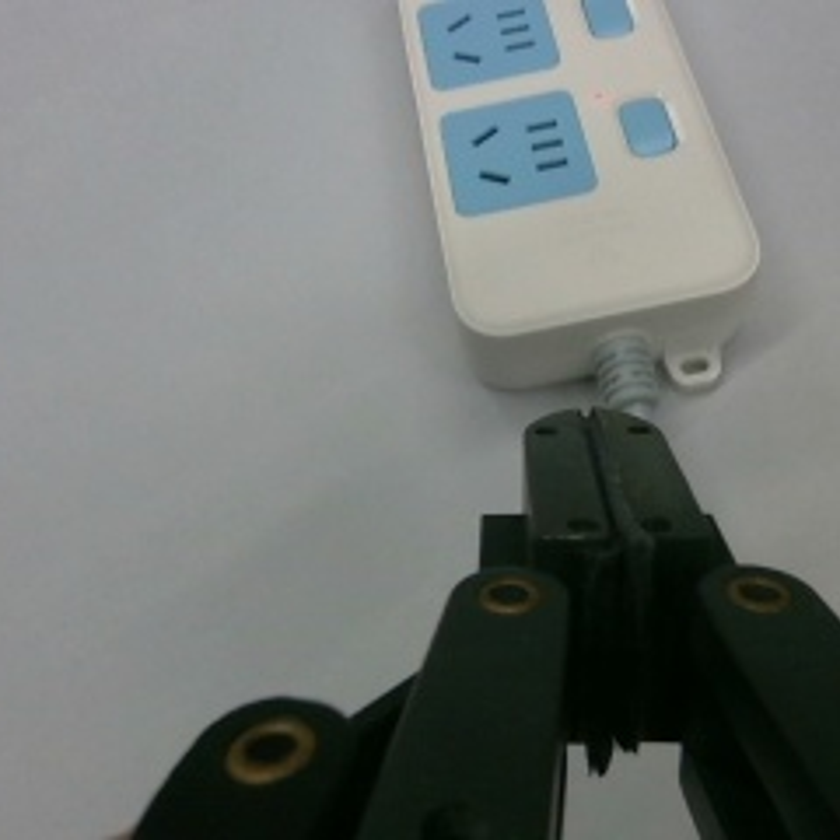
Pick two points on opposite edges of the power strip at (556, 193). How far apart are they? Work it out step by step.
Real span ≈ 7.0 cm
Endpoints: (436, 214), (726, 164)
Apparent span = √((726 − 436)² + (214 − 164)²) = 294 px
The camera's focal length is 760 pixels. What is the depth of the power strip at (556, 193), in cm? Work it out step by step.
Distance = focal length × real span / apparent span = 760 × 7.0 / 294 = 18.1 cm
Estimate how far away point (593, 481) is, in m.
0.096
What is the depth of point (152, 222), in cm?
22.6
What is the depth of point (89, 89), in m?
0.252
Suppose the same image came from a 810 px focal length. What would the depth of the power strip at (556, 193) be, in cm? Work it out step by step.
Distance = focal length × real span / apparent span = 810 × 7.0 / 294 = 19.3 cm
